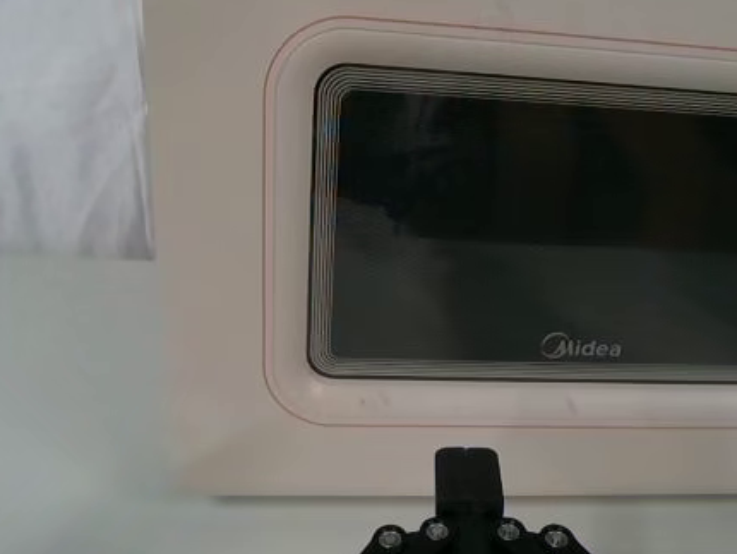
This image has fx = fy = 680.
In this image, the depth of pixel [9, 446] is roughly 35.0 cm.
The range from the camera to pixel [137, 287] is 50.1 cm.
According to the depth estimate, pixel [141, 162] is 58.5 cm from the camera.
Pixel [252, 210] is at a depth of 24.1 cm.
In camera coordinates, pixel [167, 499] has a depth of 31.9 cm.
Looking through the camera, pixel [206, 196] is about 23.8 cm away.
